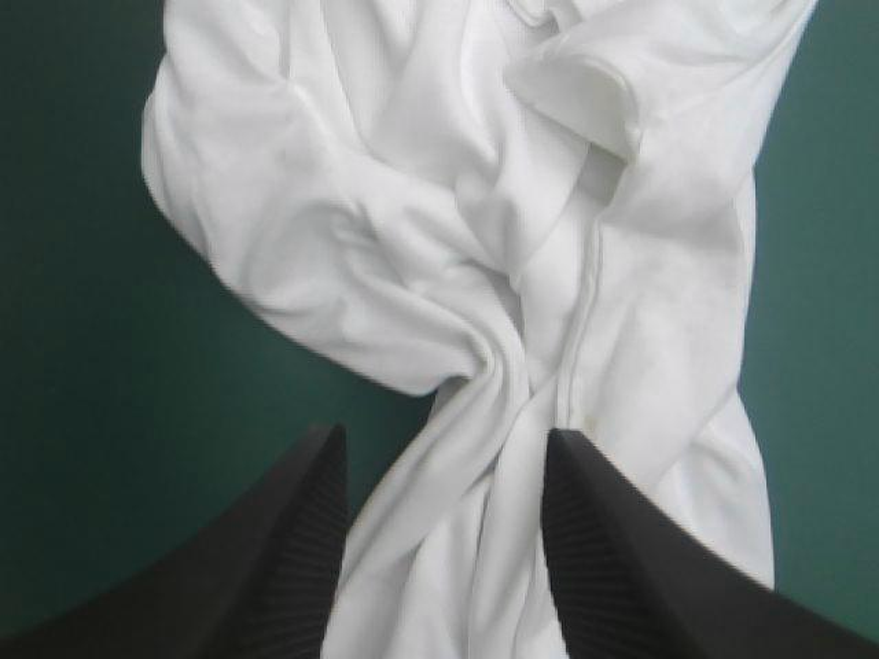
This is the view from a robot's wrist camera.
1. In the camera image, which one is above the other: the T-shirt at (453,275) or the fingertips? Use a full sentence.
The T-shirt at (453,275) appears above the fingertips in the camera image.
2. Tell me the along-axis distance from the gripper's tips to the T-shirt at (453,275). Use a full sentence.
The gripper's remaining advance to be level with the T-shirt at (453,275) is 12.5 cm.
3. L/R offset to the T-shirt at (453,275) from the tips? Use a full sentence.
Seen from the wrist camera, the T-shirt at (453,275) is offset from the fingertips by 0.4 cm right.
